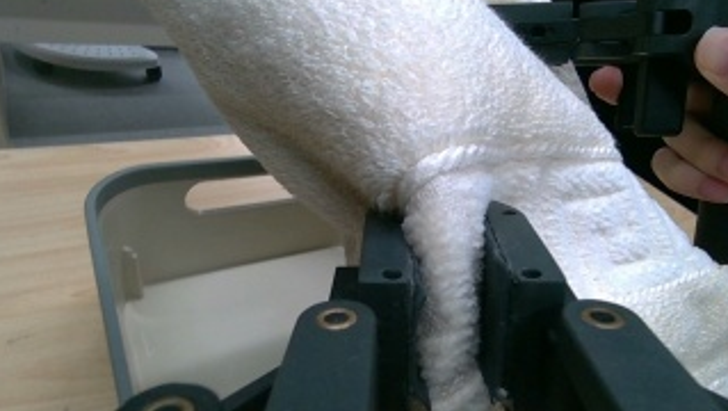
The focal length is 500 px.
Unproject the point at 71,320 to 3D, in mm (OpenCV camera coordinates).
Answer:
(-174, 69, 301)

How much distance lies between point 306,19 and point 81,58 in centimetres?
185.0

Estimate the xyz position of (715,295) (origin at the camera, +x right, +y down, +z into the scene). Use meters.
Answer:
(0.095, 0.024, 0.128)

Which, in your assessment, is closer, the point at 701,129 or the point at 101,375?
the point at 701,129

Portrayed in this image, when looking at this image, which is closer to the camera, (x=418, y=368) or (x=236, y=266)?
(x=418, y=368)

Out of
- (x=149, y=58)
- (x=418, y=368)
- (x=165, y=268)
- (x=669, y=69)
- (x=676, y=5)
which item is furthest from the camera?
(x=149, y=58)

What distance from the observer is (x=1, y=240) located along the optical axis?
341 mm

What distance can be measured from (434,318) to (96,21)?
1398mm

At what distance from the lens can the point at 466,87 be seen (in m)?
0.106

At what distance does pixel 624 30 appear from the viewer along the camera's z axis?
0.561ft

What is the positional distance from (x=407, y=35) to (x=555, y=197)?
5.8cm

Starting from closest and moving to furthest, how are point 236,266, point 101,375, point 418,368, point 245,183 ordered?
point 418,368 < point 101,375 < point 236,266 < point 245,183

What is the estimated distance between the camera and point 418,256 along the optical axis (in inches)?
3.60

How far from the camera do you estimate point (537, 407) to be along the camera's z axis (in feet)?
0.270

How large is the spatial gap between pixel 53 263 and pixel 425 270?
0.326 metres

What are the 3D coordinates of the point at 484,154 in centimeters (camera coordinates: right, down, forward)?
(2.7, -1.1, 10.7)

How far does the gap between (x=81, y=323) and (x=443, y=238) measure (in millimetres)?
287

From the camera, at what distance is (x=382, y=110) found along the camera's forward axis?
0.314 feet

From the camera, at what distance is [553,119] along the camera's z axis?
0.408 ft

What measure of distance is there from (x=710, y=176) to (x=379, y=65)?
0.171m

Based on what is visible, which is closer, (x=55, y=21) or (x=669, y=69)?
(x=669, y=69)

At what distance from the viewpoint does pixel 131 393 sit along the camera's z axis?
18.3cm

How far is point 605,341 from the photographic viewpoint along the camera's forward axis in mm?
65
